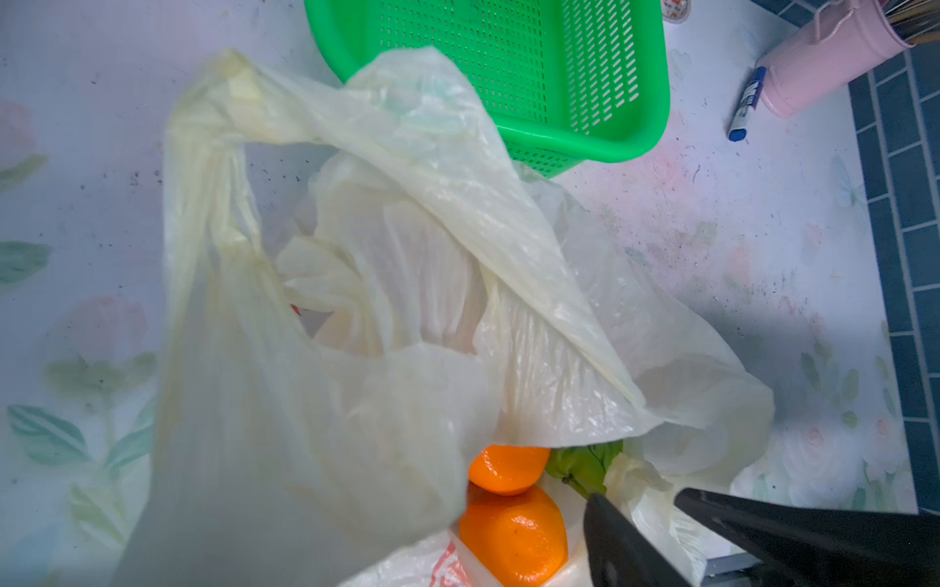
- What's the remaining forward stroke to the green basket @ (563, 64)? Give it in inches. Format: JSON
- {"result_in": 14.0}
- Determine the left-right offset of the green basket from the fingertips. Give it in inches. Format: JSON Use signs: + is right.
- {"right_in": 4.5}
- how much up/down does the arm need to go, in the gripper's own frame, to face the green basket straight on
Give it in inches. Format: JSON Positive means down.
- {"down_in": -6.2}
